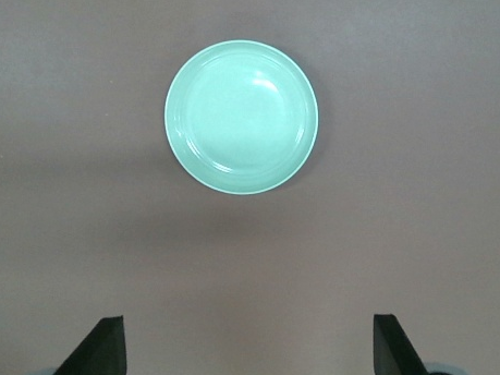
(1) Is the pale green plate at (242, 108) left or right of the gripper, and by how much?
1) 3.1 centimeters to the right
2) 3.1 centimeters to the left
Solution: 2
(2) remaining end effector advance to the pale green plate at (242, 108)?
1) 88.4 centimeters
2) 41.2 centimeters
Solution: 2
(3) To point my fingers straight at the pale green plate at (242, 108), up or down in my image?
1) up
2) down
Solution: 1
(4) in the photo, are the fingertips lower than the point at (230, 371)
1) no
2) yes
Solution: 1
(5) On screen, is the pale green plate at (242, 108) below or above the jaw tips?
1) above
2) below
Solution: 1
